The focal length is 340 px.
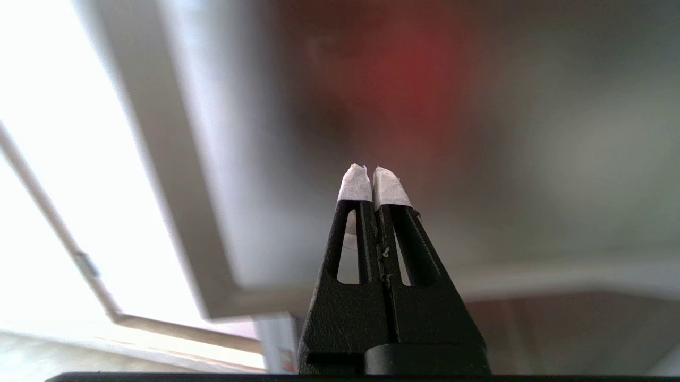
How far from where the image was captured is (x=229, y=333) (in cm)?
108.6

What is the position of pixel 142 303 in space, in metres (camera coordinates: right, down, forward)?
(-0.630, 0.352, 1.081)

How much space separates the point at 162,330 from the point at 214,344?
0.19 meters

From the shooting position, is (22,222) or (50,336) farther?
(50,336)

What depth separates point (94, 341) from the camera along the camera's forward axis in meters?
1.22

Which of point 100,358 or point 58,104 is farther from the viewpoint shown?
point 100,358

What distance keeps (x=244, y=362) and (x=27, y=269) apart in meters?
0.72

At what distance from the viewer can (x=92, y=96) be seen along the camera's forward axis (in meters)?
0.66

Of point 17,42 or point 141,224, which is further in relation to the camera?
point 141,224

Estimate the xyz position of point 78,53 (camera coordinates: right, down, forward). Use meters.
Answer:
(-0.472, -0.250, 0.611)

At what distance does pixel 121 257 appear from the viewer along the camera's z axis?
3.123 feet

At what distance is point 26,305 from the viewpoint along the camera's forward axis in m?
1.19

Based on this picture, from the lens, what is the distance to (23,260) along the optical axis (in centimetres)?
101.2

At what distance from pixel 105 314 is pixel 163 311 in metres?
0.21

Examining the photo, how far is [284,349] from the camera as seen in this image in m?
0.62

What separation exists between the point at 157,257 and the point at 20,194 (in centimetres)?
34.8

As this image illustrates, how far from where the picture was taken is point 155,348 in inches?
45.85
